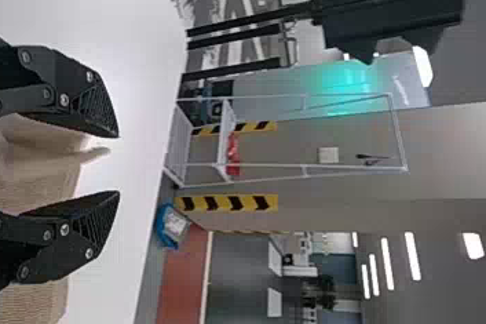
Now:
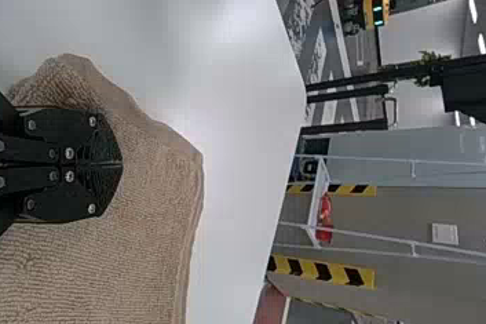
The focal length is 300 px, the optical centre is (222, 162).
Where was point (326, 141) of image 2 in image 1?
[231, 82]
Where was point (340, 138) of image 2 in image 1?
[244, 78]
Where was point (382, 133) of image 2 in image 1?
[279, 71]
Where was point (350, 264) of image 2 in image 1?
[257, 192]
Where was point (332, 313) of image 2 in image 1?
[251, 238]
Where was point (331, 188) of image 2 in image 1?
[238, 127]
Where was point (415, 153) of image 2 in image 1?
[306, 88]
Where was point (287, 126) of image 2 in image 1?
[166, 65]
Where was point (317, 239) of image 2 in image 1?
[228, 174]
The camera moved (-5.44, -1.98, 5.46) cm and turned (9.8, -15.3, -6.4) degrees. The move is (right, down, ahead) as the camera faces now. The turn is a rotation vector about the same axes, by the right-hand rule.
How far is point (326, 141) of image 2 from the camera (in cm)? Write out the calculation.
Match in image 1: (231, 82)
Lens distortion: small
Corrected for the turn = (231, 82) rotated by (-9.8, 15.3, 6.4) degrees = (319, 139)
Parallax in x = 319 - 326 = -7 px, too small to triangulate
Depth: about 261.3 cm
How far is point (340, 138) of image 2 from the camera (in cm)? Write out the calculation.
Match in image 1: (244, 78)
Lens distortion: small
Corrected for the turn = (244, 78) rotated by (-9.8, 15.3, 6.4) degrees = (333, 136)
Parallax in x = 333 - 340 = -7 px, too small to triangulate
Depth: about 258.9 cm
